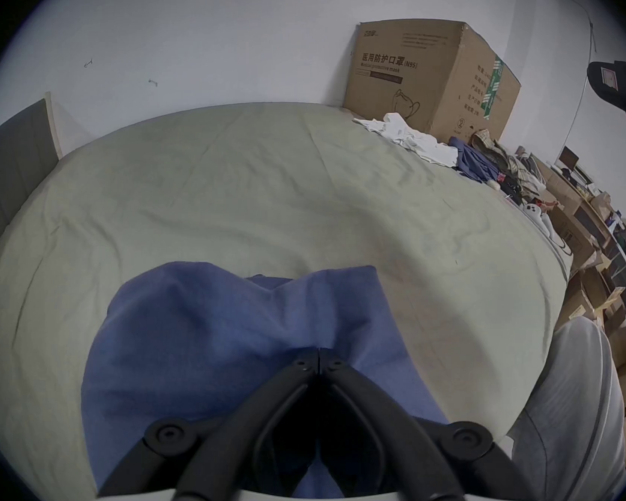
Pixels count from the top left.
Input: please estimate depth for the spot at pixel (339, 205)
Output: The depth is 273 mm.
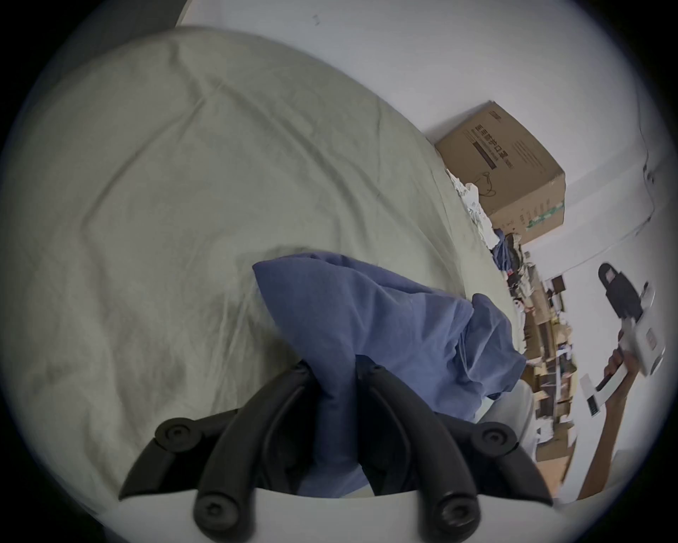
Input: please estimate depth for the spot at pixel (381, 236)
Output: The depth is 214 mm.
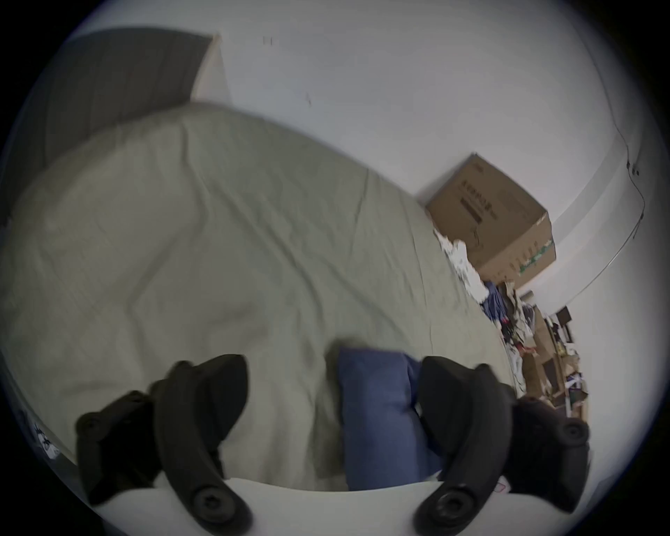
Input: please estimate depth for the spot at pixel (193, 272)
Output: The depth is 195 mm.
